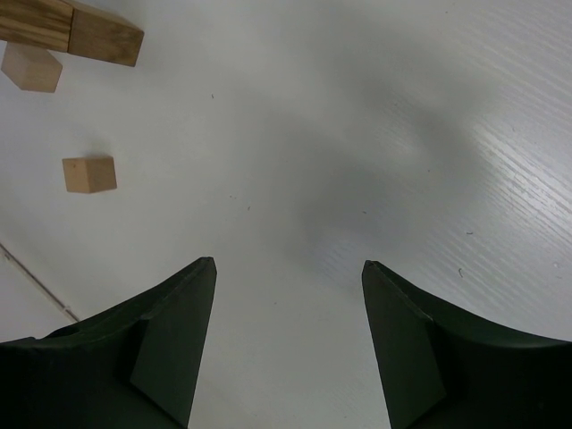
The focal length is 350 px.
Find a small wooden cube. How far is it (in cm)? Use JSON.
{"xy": [88, 174], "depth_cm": 30.1}
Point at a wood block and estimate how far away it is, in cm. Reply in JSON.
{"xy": [30, 66], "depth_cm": 30.0}
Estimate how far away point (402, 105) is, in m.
0.221
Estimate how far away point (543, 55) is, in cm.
18.9
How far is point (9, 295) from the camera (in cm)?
43.3
